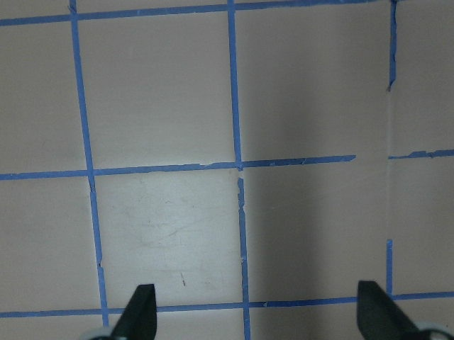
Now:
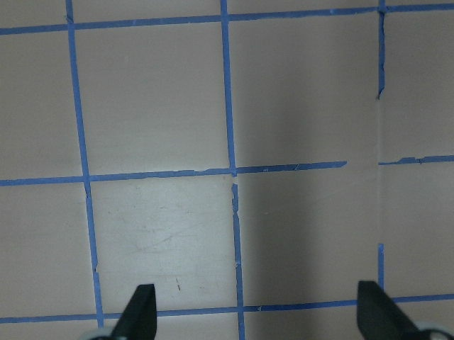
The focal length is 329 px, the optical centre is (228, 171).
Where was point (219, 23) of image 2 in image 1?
[225, 13]
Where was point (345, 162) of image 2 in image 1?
[354, 156]
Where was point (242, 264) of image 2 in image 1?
[247, 260]
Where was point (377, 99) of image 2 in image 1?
[388, 91]
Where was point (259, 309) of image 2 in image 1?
[264, 305]
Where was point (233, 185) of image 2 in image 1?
[239, 180]
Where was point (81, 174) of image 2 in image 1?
[85, 168]
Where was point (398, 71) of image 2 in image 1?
[409, 62]
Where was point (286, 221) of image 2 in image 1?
[293, 216]
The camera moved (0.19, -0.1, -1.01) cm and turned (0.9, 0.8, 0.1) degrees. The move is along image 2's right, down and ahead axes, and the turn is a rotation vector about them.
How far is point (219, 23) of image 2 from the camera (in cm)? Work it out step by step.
Match in image 1: (225, 13)
Lens distortion: small
Corrected for the turn = (225, 13) rotated by (-0.9, -0.8, -0.1) degrees = (220, 19)
Disparity in y = 19 - 23 = -4 px, too small to triangulate
Depth: about 51.0 cm
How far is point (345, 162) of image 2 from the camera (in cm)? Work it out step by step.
Match in image 1: (354, 156)
Lens distortion: small
Corrected for the turn = (354, 156) rotated by (-0.9, -0.8, -0.1) degrees = (349, 161)
Disparity in x = 349 - 345 = 4 px, too small to triangulate
Depth: about 53.5 cm
